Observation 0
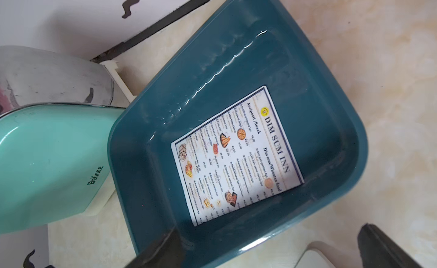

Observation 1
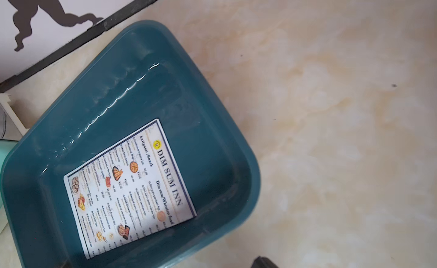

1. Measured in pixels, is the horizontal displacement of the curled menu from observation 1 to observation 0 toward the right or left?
right
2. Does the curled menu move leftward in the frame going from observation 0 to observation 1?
yes
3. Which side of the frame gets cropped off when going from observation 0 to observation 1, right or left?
left
